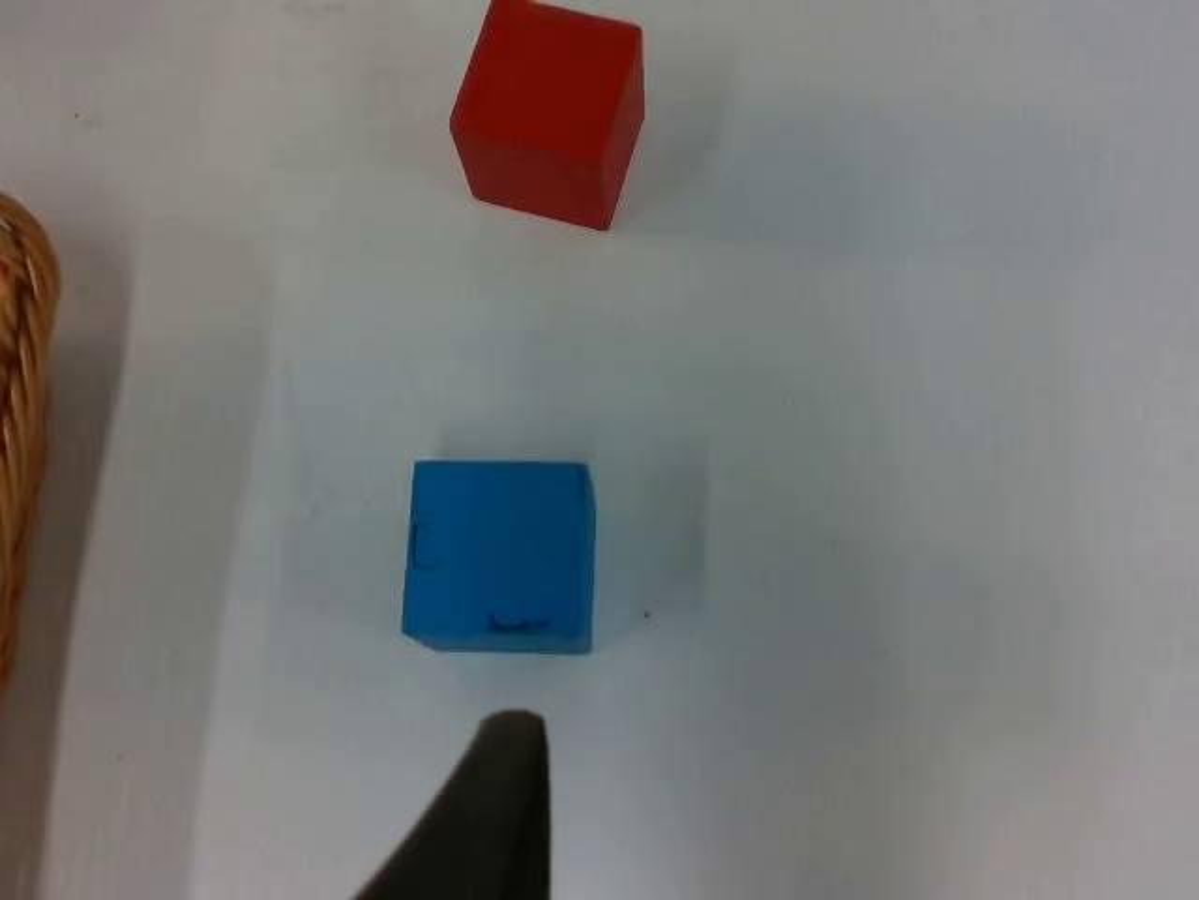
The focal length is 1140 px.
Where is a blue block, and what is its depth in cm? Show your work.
Position in the image: (501, 533)
Edge pixels: (408, 554), (592, 559)
Size in pixels = sqrt((592 - 408)^2 + (559 - 554)^2) = 184 px
Actual size: about 5.0 cm
Depth = focal length * actual size / size in pixels = 1140 * 5.0 / 184 = 31.0 cm
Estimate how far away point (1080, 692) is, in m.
0.342
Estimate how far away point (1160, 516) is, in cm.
35.5
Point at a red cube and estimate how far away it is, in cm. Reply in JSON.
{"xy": [547, 117], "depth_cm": 34.9}
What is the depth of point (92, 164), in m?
0.408
